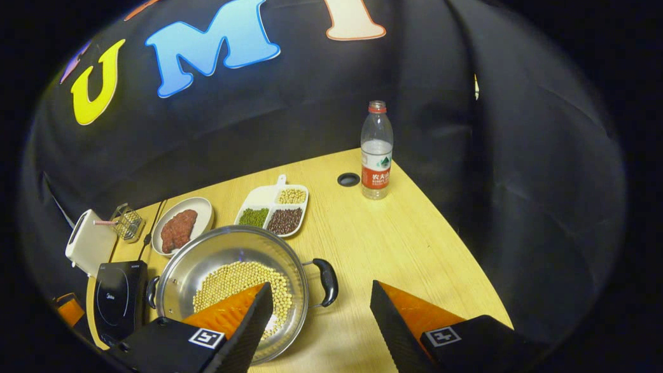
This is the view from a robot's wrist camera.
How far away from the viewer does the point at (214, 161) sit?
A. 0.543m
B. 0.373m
A.
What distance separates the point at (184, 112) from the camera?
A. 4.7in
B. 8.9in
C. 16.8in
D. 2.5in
C.
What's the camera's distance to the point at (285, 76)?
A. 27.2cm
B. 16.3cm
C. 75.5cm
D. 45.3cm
D.
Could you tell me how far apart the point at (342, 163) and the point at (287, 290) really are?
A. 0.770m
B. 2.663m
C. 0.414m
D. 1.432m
C.
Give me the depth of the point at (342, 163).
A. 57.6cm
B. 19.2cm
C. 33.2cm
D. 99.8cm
A.
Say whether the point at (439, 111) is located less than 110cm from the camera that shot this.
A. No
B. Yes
B.
